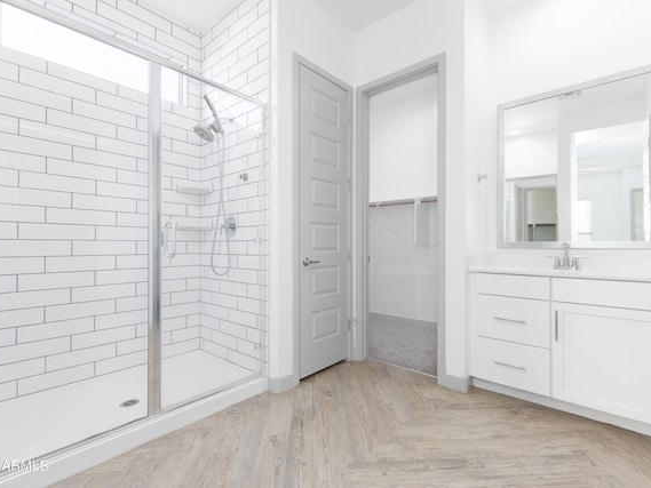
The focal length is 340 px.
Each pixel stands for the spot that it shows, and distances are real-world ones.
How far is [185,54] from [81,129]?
1270 millimetres

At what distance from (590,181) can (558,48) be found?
99cm

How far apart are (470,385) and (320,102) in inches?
93.9

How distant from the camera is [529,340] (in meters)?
2.07

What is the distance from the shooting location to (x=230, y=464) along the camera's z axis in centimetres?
157

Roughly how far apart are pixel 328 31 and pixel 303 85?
0.62 meters

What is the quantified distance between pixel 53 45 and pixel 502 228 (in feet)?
10.3

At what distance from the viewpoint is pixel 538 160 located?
8.01 ft

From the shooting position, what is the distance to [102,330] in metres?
2.28

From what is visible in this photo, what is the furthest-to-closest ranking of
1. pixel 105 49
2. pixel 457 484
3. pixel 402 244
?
pixel 402 244, pixel 105 49, pixel 457 484

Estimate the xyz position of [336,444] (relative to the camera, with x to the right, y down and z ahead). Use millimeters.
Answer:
(60, 1019, 1720)

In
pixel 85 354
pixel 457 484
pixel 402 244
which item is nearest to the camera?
pixel 457 484

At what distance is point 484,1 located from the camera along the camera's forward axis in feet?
8.33

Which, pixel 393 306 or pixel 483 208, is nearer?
pixel 483 208

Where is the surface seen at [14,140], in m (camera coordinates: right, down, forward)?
(-1.69, -0.57, 1.88)

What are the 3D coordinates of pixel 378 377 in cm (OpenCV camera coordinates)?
(40, 102, 257)

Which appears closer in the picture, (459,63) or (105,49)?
(105,49)

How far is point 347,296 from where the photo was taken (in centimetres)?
290

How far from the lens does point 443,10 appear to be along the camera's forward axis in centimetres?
244

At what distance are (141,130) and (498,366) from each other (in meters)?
2.67

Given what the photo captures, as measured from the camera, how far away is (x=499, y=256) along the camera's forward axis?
261cm

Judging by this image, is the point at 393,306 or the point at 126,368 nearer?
the point at 126,368

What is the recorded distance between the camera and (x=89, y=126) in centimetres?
218
